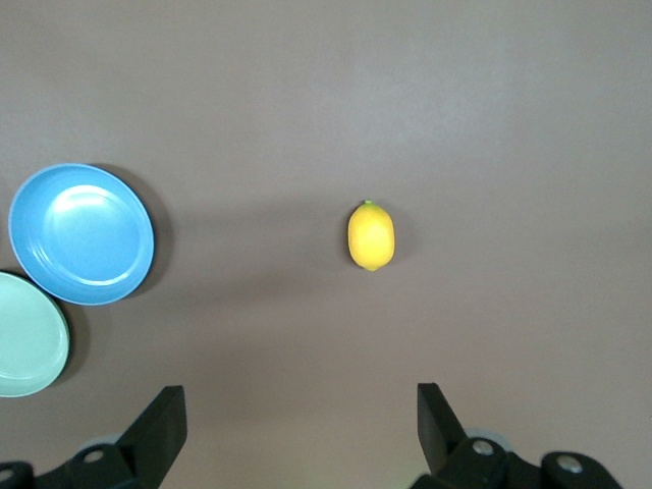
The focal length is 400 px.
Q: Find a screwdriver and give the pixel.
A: I can't tell, because I don't see any screwdriver.
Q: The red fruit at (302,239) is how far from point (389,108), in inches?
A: I can't tell, because I don't see any red fruit.
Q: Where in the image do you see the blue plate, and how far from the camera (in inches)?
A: (83,235), 21.6 inches
